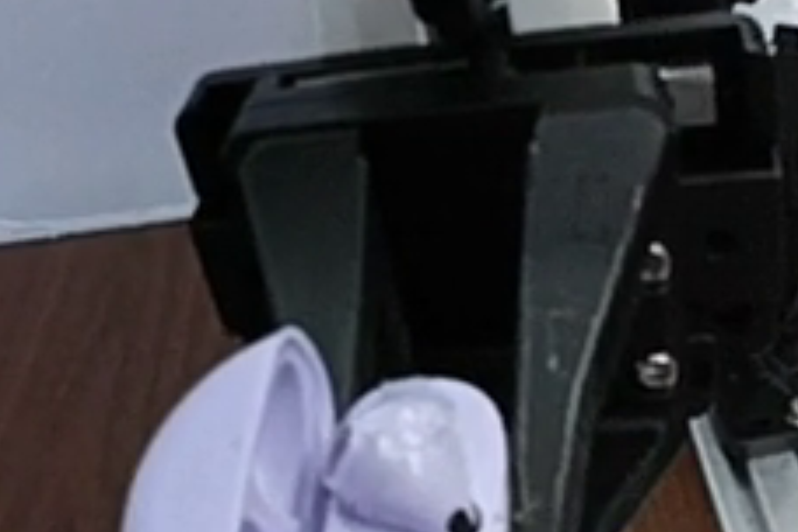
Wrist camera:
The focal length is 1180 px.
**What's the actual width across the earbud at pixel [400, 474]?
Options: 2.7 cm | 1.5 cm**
1.5 cm

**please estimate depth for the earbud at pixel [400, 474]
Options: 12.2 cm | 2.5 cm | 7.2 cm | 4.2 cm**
12.2 cm

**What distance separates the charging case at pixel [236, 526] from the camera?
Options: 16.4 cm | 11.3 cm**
11.3 cm

